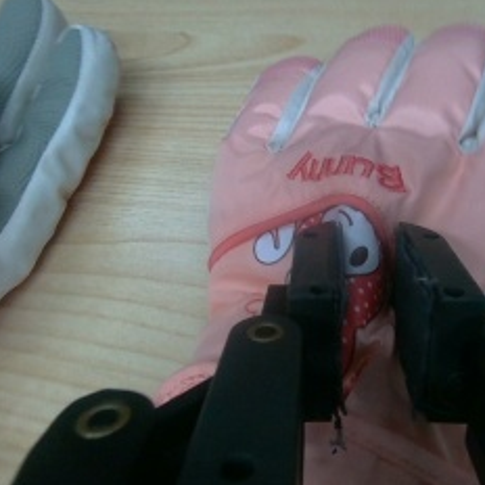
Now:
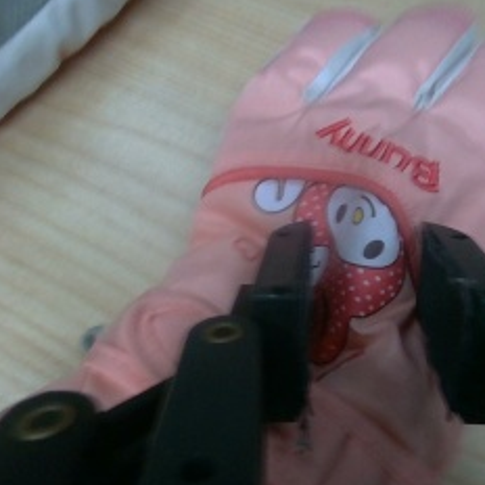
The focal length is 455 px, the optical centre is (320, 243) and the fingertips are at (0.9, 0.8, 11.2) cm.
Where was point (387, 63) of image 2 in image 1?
[333, 95]
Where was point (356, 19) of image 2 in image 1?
[300, 66]
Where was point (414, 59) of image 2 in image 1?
[357, 84]
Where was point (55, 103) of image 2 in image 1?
[72, 238]
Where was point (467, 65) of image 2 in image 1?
[406, 74]
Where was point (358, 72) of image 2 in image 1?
[309, 110]
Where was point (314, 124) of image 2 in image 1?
[285, 169]
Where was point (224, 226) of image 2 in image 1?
[235, 293]
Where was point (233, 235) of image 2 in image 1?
[243, 298]
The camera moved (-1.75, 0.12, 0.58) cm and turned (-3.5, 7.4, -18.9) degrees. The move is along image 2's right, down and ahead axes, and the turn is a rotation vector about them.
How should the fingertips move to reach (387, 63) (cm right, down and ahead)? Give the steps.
Match in image 1: (333, 95)
Lens distortion: small
With the camera's turn undone = (333, 95) rotated by (3.5, -7.4, 18.9) degrees = (328, 67)
Disparity in x = 328 - 387 = -59 px
Pixels from centre = 328 - 320 = 8 px
Depth = (focal length * move right - pixels from centre * move ahead) / disparity = (455 * (-1.75) - 8 * 0.58) / (-59) = (-796.25 - 4.64) / (-59) = -800.89 / (-59) = 13.6 cm
Right of the camera = (x - centre x) * depth / focal length = (387 - 320) * 13.6 / 455 = 2.0 cm
Down from the camera = (y - centre y) * depth / focal length = (63 - 243) * 13.6 / 455 = -5.4 cm
From the fingertips = (right, down, depth) - fingertips = (2.0, -5.4, 13.6) - (0.9, 0.8, 11.2) = (1.1, -6.2, 2.4) cm
If I closed now, would that point be between the fingertips? no
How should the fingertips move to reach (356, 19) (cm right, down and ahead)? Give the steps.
Match in image 1: (300, 66)
Lens distortion: small
With the camera's turn undone = (300, 66) rotated by (3.5, -7.4, 18.9) degrees = (306, 26)
Disparity in x = 306 - 356 = -50 px
Pixels from centre = 306 - 320 = -14 px
Depth = (focal length * move right - pixels from centre * move ahead) / disparity = (455 * (-1.75) - (-14) * 0.58) / (-50) = (-796.25 - (-8.12)) / (-50) = -788.13 / (-50) = 15.8 cm
Right of the camera = (x - centre x) * depth / focal length = (356 - 320) * 15.8 / 455 = 1.3 cm
Down from the camera = (y - centre y) * depth / focal length = (19 - 243) * 15.8 / 455 = -7.8 cm
From the fingertips = (right, down, depth) - fingertips = (1.3, -7.8, 15.8) - (0.9, 0.8, 11.2) = (0.4, -8.6, 4.6) cm
If I closed now, would that point be between the fingertips? no
